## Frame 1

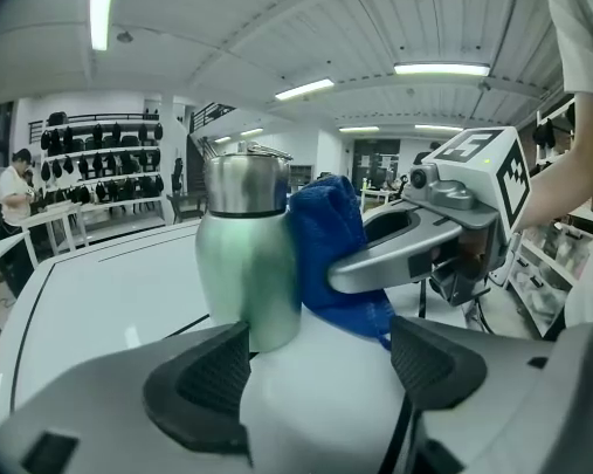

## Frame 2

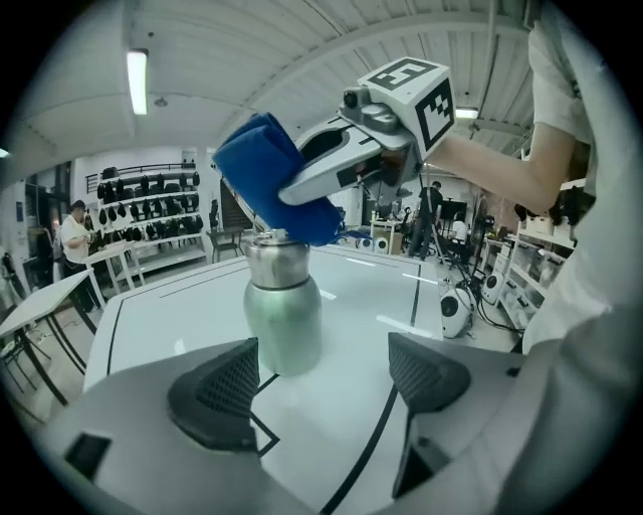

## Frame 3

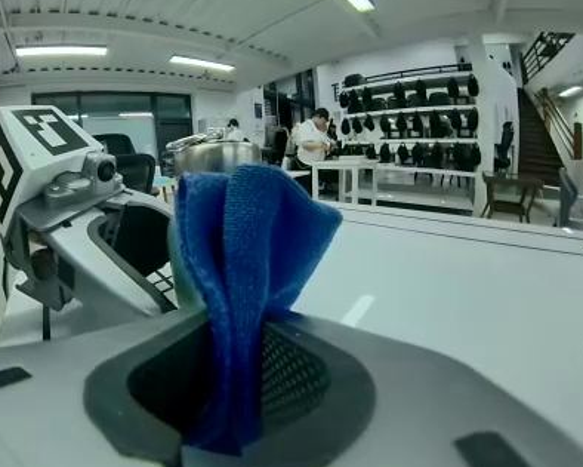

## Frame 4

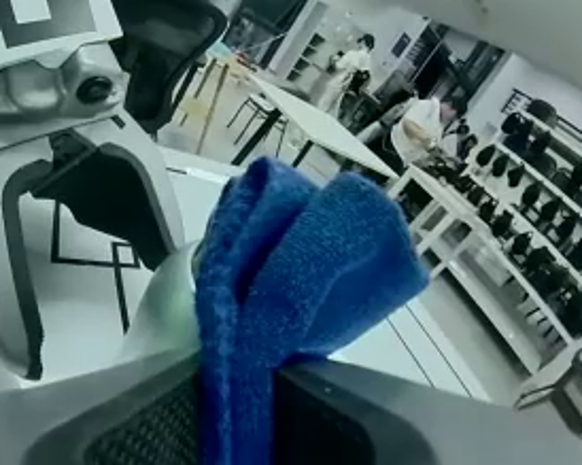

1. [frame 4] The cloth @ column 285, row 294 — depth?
8.6 cm from the camera.
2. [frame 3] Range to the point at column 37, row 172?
The point at column 37, row 172 sits about 7.7 cm away.
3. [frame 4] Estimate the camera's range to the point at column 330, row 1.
The point at column 330, row 1 sits about 412.9 cm away.
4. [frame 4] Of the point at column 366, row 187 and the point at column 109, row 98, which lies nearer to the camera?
The point at column 366, row 187 is nearer the lens.
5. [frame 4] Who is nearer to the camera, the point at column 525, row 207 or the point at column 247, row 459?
The point at column 247, row 459 is nearer the lens.
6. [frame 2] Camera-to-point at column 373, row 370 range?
Around 14.0 cm.
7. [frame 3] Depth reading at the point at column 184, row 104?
Somewhere near 414.9 cm.
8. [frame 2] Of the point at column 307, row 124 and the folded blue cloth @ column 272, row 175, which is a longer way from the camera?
The point at column 307, row 124 is the more distant one.
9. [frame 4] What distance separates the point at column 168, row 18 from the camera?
It's roughly 85.2 cm from the lens.
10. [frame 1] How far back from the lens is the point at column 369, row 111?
Roughly 365.3 cm.
